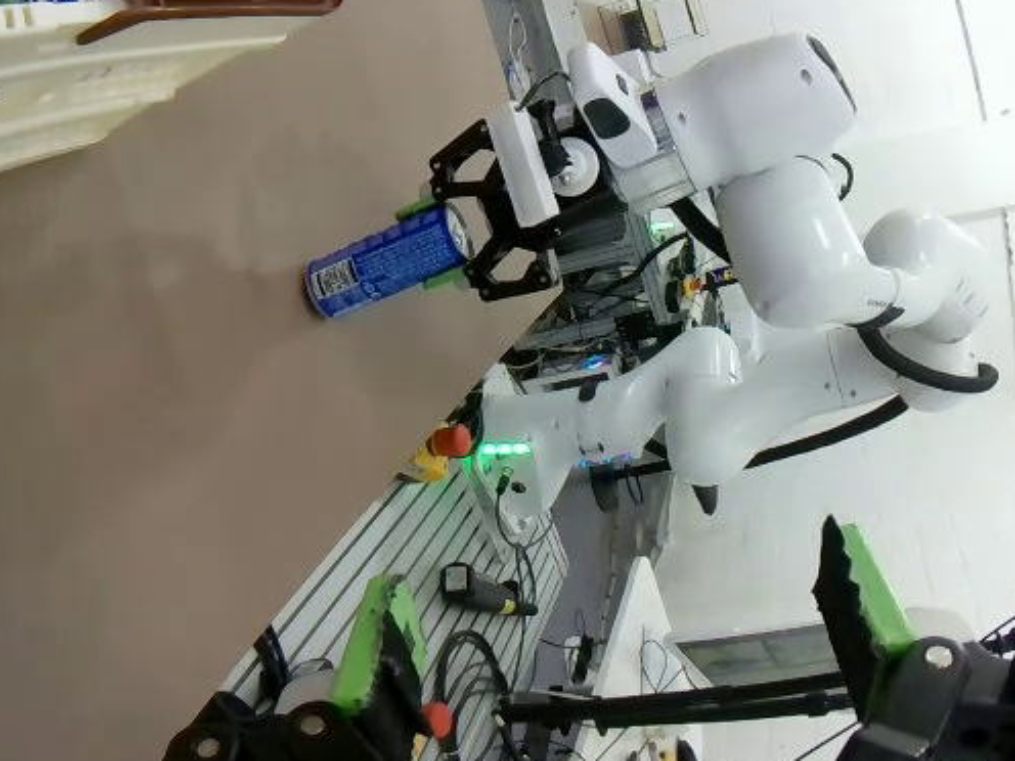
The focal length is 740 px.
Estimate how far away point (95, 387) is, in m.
0.369
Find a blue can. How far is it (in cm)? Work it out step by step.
Pixel: (422, 246)
Edges: (374, 234), (400, 292)
Size in pixels = √((400 − 374)² + (292 − 234)²) = 64 px
Actual size ≈ 5.0 cm
Distance from the camera = focal length × actual size ÷ size in pixels = 740 × 5.0 ÷ 64 = 57.8 cm
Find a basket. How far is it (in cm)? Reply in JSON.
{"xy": [177, 17], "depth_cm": 22.2}
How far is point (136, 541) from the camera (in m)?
0.377
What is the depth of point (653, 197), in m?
0.527
